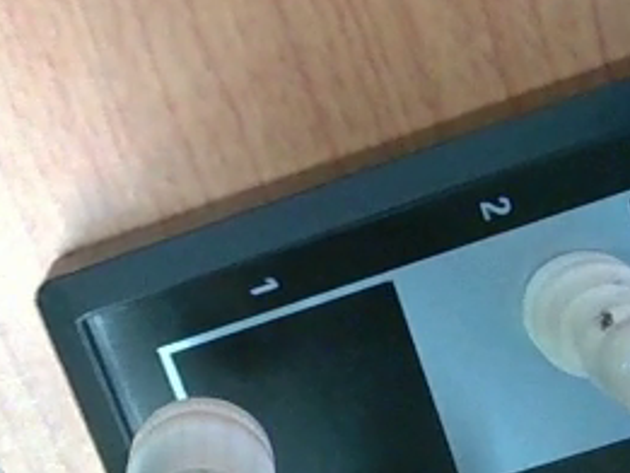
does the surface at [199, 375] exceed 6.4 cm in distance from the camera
yep
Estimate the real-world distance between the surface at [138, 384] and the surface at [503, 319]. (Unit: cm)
~5.0 cm
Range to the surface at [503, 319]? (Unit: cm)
~12.9 cm
